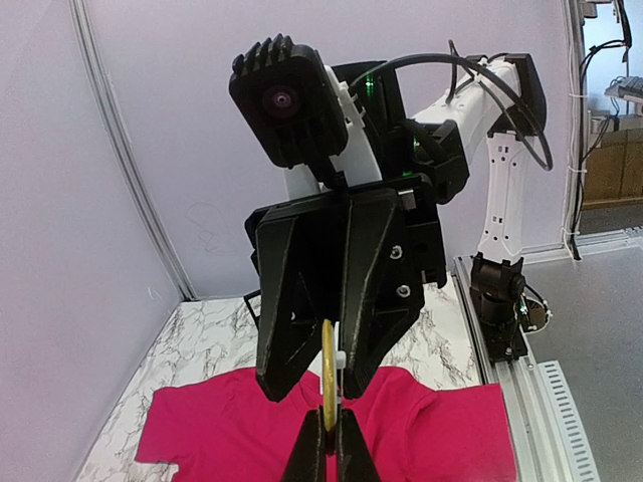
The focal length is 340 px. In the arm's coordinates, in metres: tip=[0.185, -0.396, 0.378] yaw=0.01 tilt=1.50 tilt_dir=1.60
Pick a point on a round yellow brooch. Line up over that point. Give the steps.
Round yellow brooch: at (329, 377)
Where the gripper would land: (331, 423)
Offset right in the picture ~ 0.003 m
Offset up in the picture ~ 0.004 m
Picture right, in the arm's axes = (cos(yaw), sin(yaw)) = (cos(0.01), sin(0.01)) = (1.000, 0.010)
Picture up, in the arm's axes = (-sin(yaw), cos(yaw)) = (-0.010, 1.000)
Move = offset right * picture right + offset up * picture up = 0.003 * (1.000, 0.010) + 0.004 * (-0.010, 1.000) = (0.003, 0.004) m
Target = tip + move = (0.185, -0.396) + (0.003, 0.004) = (0.188, -0.392) m
Distance to move = sqrt(0.003**2 + 0.004**2) = 0.005 m
Lined up already (within 0.02 m)? 0.005 < 0.02, so yes
